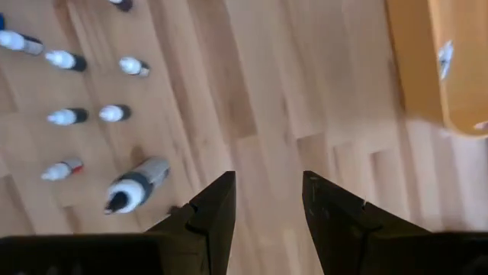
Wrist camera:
**Question:** Please say distance from gripper finger tip until the tiny white-capped food coloring bottle located at [66, 167]. (Unit: centimetres)
**Answer:** 27.7 cm

